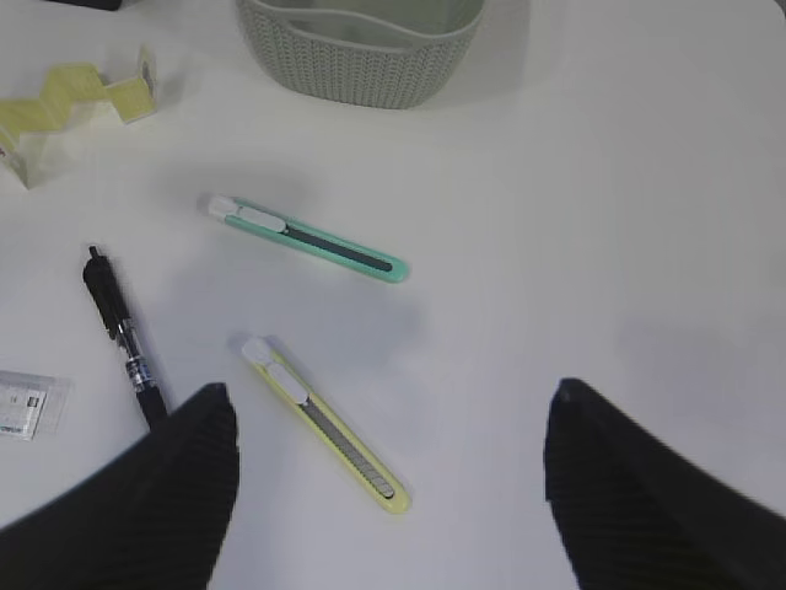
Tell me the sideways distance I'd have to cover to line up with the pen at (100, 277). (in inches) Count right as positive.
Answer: -6.4
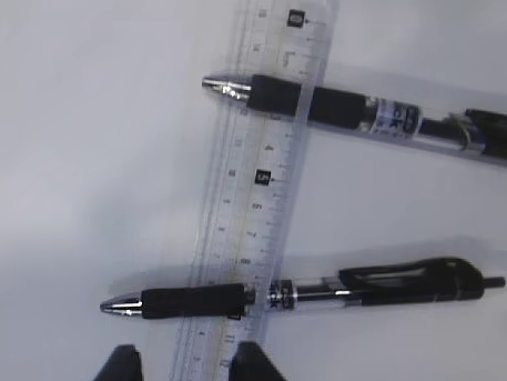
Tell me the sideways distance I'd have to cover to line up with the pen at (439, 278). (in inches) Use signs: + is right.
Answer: +3.7
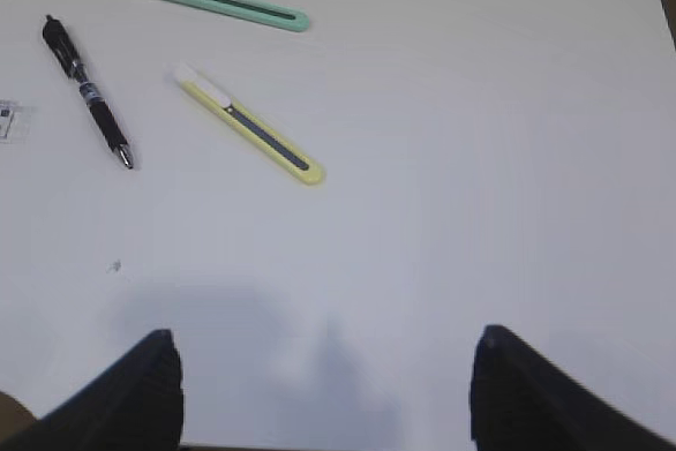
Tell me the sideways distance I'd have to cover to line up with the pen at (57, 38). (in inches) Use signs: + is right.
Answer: -7.1
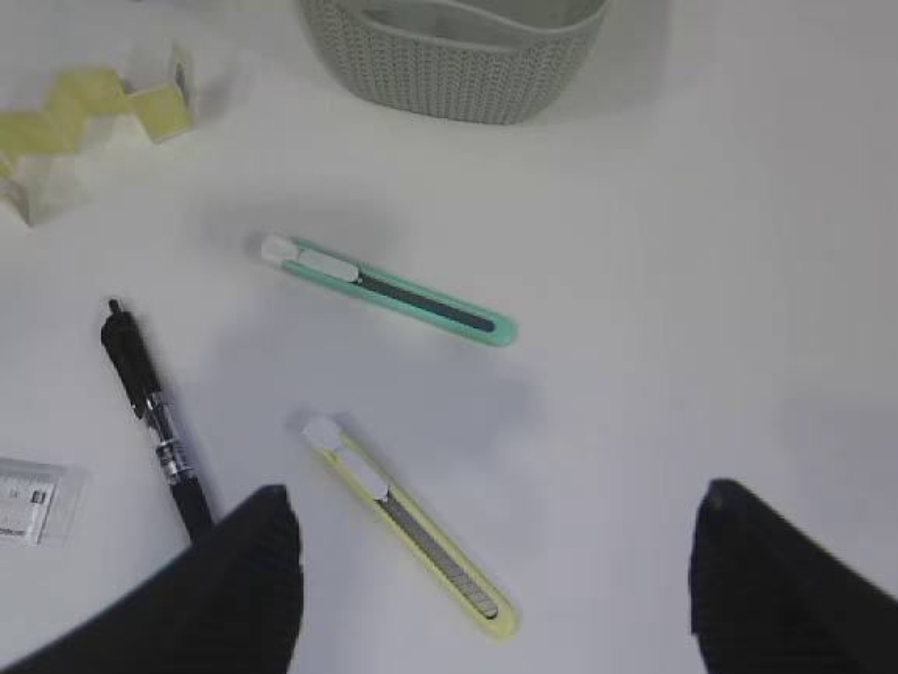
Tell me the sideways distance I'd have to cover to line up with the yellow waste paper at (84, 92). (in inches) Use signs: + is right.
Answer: -7.6
